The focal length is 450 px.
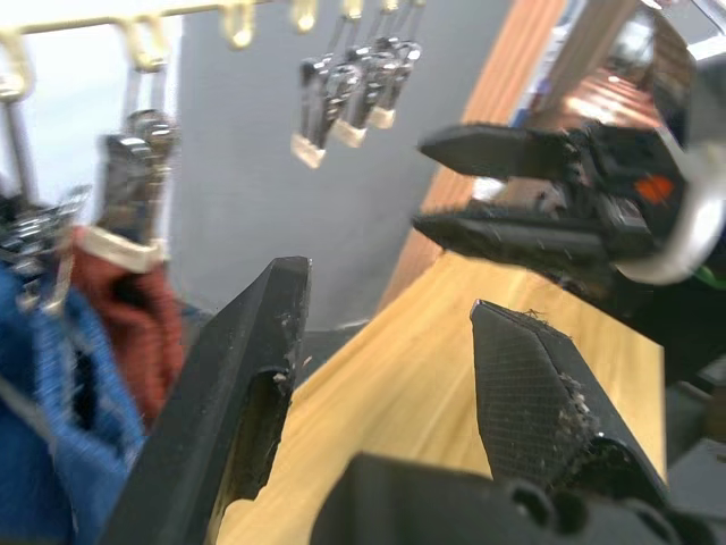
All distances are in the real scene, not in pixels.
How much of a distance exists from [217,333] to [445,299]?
1.317ft

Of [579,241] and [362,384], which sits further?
[362,384]

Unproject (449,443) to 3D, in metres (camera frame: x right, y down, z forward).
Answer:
(0.063, 0.126, 0.326)

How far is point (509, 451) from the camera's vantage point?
0.07m

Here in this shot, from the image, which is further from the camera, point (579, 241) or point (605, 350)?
point (605, 350)

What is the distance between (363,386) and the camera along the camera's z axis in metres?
0.37

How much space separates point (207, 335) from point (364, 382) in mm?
314

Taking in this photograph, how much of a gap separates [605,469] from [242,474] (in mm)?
51

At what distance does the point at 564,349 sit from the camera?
0.08m

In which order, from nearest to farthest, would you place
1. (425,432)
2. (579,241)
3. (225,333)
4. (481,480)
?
(481,480)
(225,333)
(579,241)
(425,432)

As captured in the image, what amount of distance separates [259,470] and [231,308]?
0.085ft

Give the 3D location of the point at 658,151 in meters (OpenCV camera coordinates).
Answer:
(0.116, -0.047, 0.174)

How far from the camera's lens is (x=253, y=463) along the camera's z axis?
2.59 inches

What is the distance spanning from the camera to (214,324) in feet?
0.23

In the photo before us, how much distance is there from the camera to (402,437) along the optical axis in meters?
0.33

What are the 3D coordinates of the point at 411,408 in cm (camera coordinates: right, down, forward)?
(3.7, 10.7, 34.9)

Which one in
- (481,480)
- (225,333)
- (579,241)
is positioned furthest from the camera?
(579,241)

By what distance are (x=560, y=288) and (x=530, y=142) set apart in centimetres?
33.0

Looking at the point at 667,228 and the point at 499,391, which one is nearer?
the point at 499,391

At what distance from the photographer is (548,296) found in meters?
0.47

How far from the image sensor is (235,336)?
6.8 cm

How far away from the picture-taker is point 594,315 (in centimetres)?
47.0
